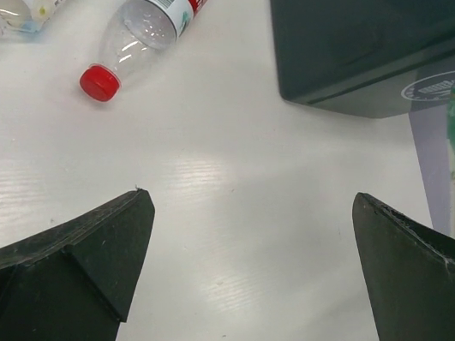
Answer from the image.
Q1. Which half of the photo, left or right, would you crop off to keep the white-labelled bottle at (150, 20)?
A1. right

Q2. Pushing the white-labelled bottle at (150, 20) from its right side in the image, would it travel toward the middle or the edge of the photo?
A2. the edge

